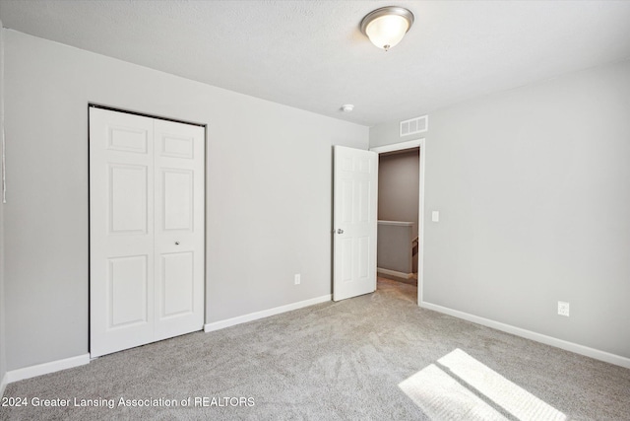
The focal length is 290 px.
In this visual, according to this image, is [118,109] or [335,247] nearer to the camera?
[118,109]

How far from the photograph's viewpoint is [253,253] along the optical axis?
3234mm

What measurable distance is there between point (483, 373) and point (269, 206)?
98.1 inches

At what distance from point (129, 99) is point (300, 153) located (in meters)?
1.82

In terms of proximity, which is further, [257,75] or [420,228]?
[420,228]

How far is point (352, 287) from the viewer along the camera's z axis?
4.07 m

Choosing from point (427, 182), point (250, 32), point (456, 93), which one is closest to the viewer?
point (250, 32)

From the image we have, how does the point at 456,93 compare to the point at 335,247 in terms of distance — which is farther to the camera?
the point at 335,247

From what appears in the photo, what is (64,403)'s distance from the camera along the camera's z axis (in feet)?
6.06

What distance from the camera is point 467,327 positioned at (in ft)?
10.1

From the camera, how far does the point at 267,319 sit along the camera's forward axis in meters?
3.25

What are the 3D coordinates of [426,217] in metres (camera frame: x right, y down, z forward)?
(1.43, 0.09, 3.73)

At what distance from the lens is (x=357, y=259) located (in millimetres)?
4129

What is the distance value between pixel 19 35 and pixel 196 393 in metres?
2.79

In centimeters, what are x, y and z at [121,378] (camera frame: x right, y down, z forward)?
(-141, 122, 213)

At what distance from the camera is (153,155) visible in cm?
264

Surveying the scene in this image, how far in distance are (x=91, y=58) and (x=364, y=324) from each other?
3.47 meters

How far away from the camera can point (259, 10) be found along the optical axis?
1798mm

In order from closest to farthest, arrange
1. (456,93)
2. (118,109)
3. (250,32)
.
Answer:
(250,32) → (118,109) → (456,93)

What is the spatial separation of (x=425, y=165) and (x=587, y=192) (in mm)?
1574

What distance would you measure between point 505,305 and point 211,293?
3.03 metres

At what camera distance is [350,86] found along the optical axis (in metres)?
2.91

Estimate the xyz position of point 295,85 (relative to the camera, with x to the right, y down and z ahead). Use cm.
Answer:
(-19, -125, 290)
